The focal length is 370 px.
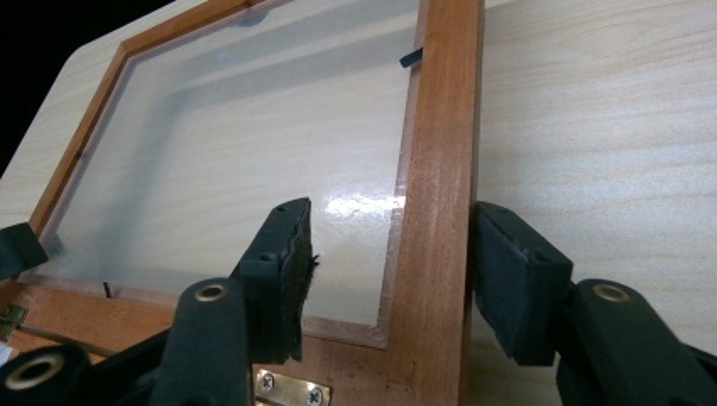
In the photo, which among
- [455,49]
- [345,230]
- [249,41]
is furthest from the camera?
[249,41]

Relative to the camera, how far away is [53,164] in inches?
14.01

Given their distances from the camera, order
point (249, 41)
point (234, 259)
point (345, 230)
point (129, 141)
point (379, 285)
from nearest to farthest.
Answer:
point (379, 285), point (345, 230), point (234, 259), point (249, 41), point (129, 141)

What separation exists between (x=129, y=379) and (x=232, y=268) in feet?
0.422

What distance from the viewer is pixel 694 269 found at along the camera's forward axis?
0.346 feet

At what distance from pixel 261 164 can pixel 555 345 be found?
0.175 meters

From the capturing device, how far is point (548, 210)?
13.0cm

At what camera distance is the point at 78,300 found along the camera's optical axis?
16.1 centimetres

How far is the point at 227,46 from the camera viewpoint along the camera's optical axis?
282mm

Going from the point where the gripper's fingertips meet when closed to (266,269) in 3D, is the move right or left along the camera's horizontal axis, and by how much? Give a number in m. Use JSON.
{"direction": "left", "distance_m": 0.026}

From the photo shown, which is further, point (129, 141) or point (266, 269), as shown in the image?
point (129, 141)

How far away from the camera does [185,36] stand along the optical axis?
12.90 inches

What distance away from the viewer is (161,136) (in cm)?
27.7

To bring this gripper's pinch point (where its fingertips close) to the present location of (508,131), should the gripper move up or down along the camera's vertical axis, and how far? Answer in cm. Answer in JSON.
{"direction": "up", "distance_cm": 3.6}

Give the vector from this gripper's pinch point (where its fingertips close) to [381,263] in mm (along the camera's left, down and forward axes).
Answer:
(-1, 18, 36)

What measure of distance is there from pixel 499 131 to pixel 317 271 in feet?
0.322

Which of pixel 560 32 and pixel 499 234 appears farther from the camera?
pixel 560 32

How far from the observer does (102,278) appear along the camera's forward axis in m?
0.240

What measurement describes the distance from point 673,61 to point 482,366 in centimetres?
12.6

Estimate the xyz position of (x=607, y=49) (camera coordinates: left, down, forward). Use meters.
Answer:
(-0.098, -0.060, 0.142)

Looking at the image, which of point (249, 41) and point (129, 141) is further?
point (129, 141)

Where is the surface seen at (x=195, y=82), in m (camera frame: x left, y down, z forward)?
(0.127, -0.094, 0.285)

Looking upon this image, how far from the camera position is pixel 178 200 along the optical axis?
23.4cm

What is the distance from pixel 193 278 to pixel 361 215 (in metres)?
0.103

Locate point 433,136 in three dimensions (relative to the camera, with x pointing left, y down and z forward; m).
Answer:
(-0.021, -0.018, 0.100)

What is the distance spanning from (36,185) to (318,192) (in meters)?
0.342

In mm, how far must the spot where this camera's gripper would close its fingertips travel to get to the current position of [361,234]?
50
